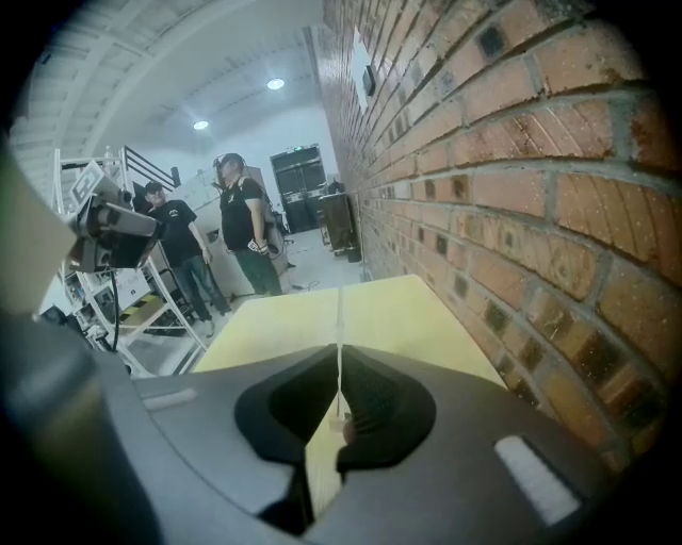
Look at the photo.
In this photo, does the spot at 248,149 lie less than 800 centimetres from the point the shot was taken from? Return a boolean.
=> True
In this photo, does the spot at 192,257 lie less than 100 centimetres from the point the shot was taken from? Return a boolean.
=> False
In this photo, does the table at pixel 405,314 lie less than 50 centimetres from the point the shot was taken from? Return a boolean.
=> True
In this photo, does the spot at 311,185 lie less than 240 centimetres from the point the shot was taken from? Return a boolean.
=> False
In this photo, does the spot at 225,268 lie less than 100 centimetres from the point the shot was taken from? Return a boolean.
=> False
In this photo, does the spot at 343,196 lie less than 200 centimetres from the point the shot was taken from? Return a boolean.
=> False
